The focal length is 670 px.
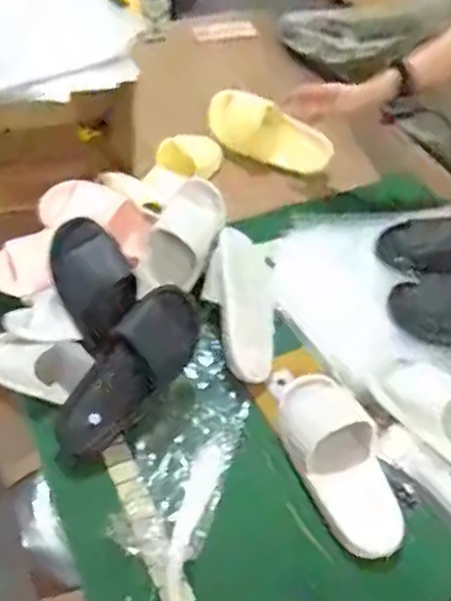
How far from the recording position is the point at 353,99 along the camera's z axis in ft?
4.435

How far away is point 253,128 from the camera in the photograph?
1458 mm

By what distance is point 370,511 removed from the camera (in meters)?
0.866

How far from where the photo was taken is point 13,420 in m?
0.923

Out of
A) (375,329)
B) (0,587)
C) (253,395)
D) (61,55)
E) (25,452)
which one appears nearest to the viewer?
(0,587)

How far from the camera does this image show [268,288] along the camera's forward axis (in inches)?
44.73

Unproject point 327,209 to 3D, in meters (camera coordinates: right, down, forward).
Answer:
(0.179, -0.161, 1.283)

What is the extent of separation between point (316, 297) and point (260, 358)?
17.8cm

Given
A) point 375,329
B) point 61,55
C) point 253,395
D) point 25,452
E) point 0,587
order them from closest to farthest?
point 0,587
point 25,452
point 253,395
point 375,329
point 61,55

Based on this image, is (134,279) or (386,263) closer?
(134,279)

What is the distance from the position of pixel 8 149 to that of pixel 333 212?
632 mm

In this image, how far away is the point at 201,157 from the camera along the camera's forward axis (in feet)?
4.482

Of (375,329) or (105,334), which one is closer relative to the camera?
(105,334)

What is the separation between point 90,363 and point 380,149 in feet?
2.533

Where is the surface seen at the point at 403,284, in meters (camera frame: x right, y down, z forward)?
(0.290, -0.023, 1.176)

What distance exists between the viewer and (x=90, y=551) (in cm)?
80.4

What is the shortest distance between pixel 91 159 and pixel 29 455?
29.00 inches

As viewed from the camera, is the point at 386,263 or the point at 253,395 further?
the point at 386,263

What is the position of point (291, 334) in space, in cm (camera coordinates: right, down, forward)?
(10.2, 5.7, 109.1)

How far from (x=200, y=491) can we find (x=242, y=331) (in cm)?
27.9

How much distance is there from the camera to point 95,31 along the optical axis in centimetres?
156.3

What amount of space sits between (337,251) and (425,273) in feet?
0.485

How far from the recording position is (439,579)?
850 millimetres
